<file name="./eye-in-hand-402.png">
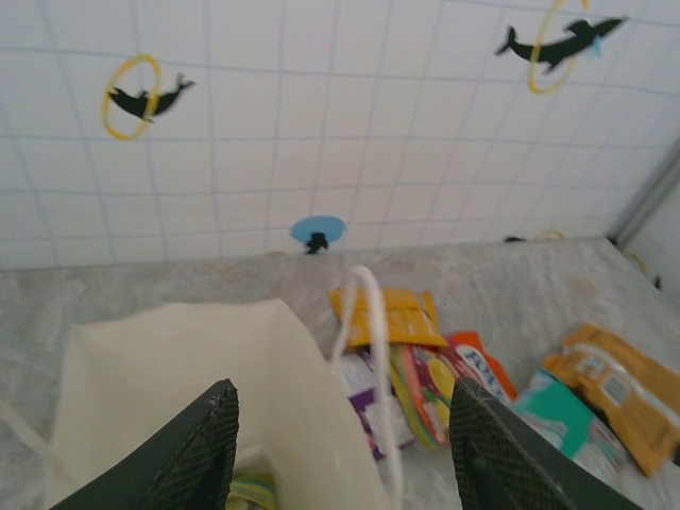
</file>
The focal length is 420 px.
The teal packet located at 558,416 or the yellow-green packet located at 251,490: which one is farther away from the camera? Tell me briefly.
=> The teal packet is further.
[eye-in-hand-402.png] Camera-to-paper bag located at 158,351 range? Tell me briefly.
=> 0.254 metres or so.
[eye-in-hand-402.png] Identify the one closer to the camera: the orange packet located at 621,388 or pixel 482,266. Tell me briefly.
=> The orange packet located at 621,388 is closer.
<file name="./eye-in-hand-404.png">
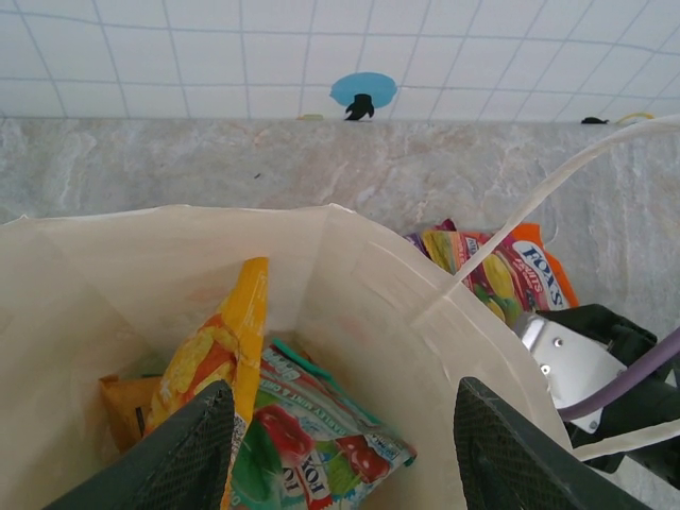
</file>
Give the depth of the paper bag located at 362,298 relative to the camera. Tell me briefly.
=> About 0.213 metres.
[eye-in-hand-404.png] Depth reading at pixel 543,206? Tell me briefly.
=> Depth: 0.538 metres.
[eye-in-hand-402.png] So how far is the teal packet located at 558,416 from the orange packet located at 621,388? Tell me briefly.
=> Best guess: 0.104 metres.
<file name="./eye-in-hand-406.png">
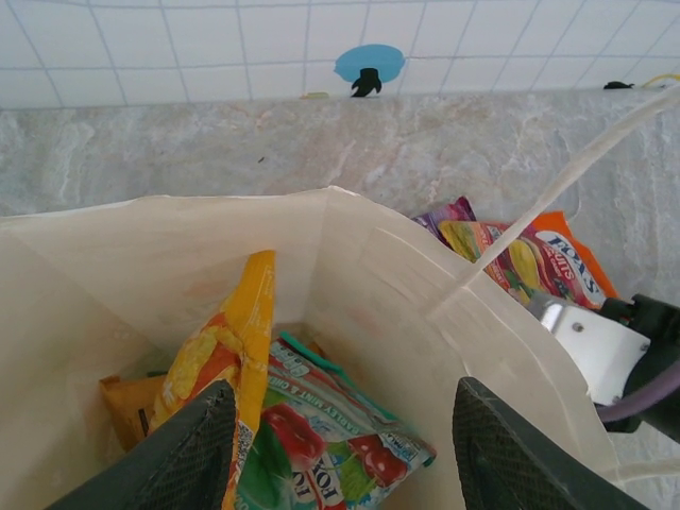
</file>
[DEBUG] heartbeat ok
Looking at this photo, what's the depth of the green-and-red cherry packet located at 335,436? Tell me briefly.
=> The depth is 0.221 metres.
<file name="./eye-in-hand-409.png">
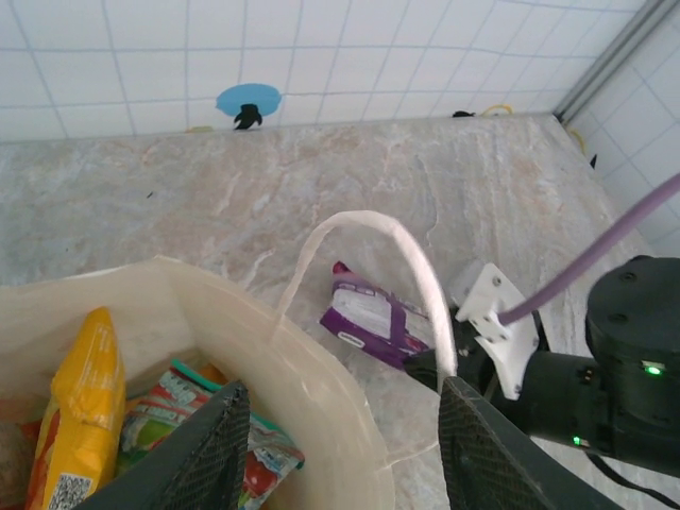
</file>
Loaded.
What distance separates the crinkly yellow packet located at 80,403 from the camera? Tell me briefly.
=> Roughly 0.194 metres from the viewpoint.
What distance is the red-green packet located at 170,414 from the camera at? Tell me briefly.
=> It's roughly 0.282 metres from the lens.
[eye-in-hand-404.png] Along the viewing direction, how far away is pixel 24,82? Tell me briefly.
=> About 0.480 metres.
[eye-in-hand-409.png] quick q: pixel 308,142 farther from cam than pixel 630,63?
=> Nope
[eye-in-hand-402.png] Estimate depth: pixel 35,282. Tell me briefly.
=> Approximately 0.555 metres.
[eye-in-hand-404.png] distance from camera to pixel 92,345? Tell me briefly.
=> It's roughly 0.230 metres from the lens.
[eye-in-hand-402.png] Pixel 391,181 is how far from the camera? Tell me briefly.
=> The depth is 0.638 metres.
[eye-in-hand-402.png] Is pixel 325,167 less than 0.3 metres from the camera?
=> Nope
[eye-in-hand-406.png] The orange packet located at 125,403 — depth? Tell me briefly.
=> It's about 0.249 metres away.
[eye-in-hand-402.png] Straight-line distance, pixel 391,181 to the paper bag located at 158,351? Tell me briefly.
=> Roughly 0.463 metres in a straight line.
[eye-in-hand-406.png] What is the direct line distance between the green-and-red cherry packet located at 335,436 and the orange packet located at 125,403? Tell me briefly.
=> It's about 0.130 metres.
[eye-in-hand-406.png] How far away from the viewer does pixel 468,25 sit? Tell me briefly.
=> Pixel 468,25 sits about 0.498 metres away.
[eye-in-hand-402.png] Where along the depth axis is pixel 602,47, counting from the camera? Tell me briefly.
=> Depth: 0.562 metres.
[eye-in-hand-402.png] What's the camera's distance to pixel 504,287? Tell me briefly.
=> That's 0.677 metres.
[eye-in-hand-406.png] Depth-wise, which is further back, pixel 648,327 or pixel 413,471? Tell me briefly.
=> I'd go with pixel 648,327.
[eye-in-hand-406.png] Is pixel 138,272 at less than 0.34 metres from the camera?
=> Yep
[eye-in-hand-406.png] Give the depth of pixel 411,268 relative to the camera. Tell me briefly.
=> 0.164 metres.
